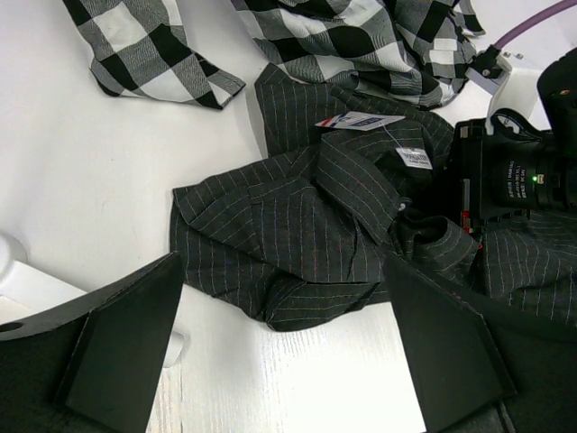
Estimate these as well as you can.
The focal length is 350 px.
Q1. Which one is more distant from the lens: pixel [320, 272] or pixel [2, 103]?
A) pixel [2, 103] B) pixel [320, 272]
A1. A)

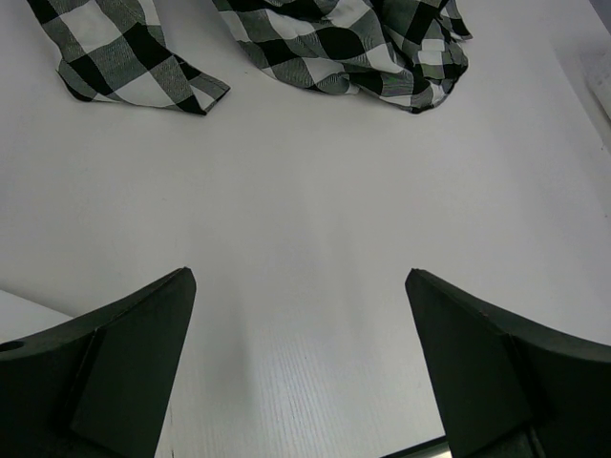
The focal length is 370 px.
Q2. Which one is more distant from the lens: pixel [532, 156] or pixel [562, 69]?
A) pixel [532, 156] B) pixel [562, 69]
A2. B)

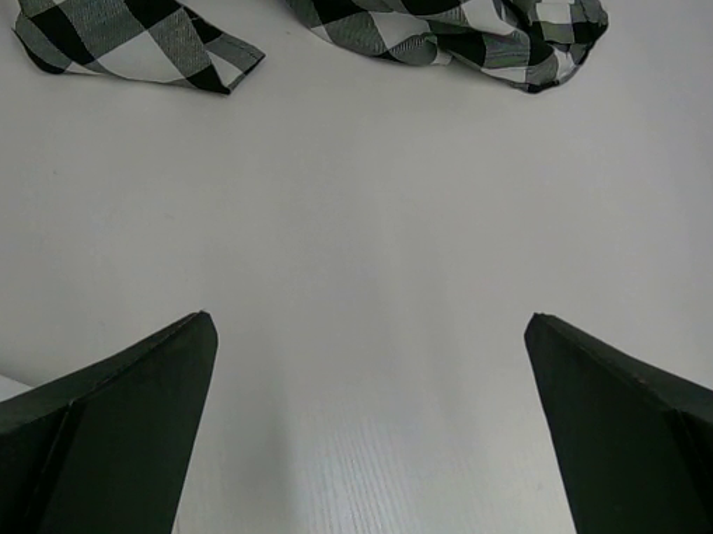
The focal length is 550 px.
Q3. Which one is more distant from the lens: pixel [563, 175] or pixel [223, 464]?
A) pixel [223, 464] B) pixel [563, 175]
A3. B)

